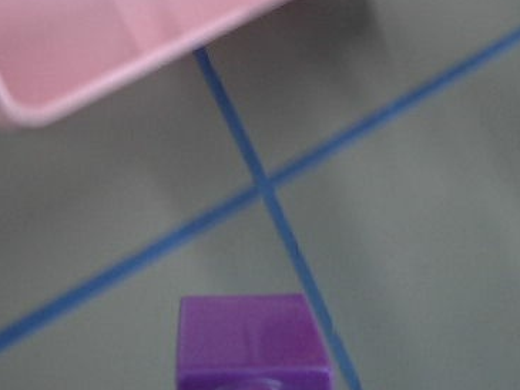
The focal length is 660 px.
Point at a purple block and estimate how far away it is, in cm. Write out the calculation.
Location: (252, 373)
Endpoints: (177, 371), (331, 371)
Size in the image = 331 - 177 = 154 px
True size ≈ 3.5 cm
Depth = focal length × true size / size in the image = 660 × 3.5 / 154 = 15.0 cm
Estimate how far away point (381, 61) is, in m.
0.494
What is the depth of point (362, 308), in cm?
45.1
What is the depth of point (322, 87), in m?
0.469
